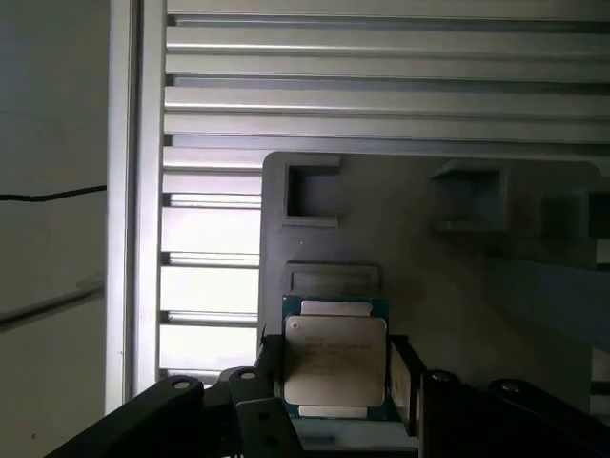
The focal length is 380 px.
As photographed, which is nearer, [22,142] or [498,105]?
[498,105]

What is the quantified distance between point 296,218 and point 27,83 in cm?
128.2

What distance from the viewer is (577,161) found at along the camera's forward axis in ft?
0.787

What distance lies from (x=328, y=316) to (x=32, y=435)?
140.5 cm

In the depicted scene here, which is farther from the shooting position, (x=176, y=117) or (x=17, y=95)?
(x=17, y=95)

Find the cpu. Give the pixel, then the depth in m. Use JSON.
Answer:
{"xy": [335, 367], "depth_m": 0.156}

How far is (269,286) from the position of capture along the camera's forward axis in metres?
0.244

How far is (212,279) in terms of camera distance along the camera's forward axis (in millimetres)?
253

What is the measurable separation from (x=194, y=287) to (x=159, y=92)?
5.23 inches

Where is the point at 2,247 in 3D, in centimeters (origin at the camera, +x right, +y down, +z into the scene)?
(-90.4, 4.1, 110.9)

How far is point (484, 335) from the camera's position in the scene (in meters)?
0.243

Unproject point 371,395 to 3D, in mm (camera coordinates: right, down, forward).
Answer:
(27, 67, 156)

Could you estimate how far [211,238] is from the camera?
0.252 metres

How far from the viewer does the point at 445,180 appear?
24.0cm

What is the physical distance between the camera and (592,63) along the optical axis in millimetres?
243

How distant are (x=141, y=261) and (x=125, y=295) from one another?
0.025 m

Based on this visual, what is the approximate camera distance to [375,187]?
242 mm
